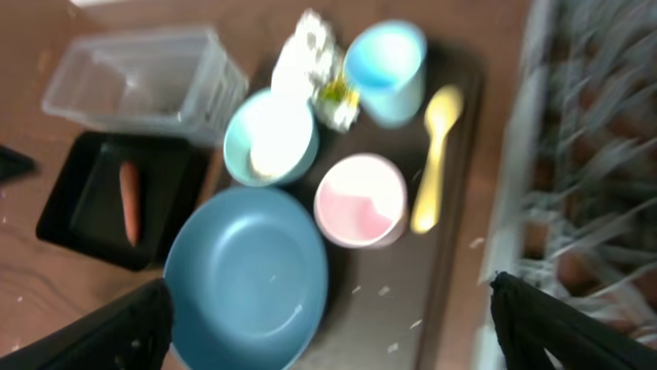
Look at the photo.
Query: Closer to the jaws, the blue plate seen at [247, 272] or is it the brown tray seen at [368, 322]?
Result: brown tray
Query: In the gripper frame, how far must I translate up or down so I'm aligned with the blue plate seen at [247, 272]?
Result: down: 190 mm
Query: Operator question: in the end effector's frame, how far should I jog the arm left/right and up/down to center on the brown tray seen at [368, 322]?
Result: right: 41 mm, down: 190 mm
